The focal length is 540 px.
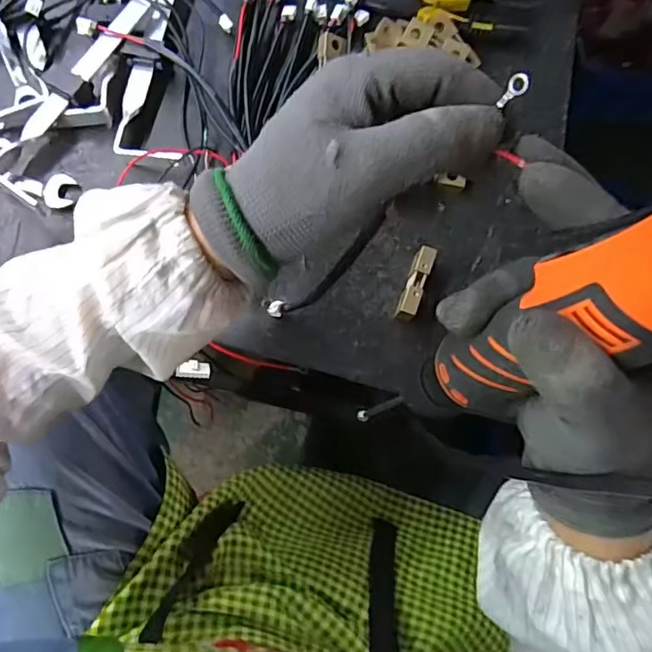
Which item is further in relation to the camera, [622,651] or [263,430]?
[263,430]

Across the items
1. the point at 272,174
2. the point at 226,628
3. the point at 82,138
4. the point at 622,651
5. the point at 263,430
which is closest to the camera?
the point at 272,174

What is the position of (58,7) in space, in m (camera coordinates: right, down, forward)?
(-0.275, -0.327, 0.500)

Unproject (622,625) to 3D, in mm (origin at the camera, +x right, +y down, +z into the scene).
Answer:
(126, 130, 274)

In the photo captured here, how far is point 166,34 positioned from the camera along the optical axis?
500mm

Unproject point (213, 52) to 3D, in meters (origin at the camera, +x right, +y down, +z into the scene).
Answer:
(-0.114, -0.271, 0.508)

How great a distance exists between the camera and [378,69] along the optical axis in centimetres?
22.1

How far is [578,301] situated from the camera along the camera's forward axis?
0.209 meters

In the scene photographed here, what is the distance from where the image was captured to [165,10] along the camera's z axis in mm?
495

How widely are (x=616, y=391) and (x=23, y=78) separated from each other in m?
0.555

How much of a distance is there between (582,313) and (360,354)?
0.275m

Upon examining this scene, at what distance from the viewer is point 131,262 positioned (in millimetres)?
225

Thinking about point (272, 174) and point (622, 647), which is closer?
point (272, 174)

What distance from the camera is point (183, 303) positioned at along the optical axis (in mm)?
232

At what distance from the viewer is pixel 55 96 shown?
18.20 inches

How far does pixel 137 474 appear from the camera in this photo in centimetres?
45.5

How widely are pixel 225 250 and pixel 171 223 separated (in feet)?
0.090

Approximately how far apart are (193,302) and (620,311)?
16.0 centimetres

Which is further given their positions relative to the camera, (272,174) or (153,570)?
(153,570)

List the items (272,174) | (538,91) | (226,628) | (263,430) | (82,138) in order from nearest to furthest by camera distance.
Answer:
(272,174) → (226,628) → (82,138) → (538,91) → (263,430)

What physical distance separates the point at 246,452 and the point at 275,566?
636mm

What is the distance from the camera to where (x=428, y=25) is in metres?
0.519

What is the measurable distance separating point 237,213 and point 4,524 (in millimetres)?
322
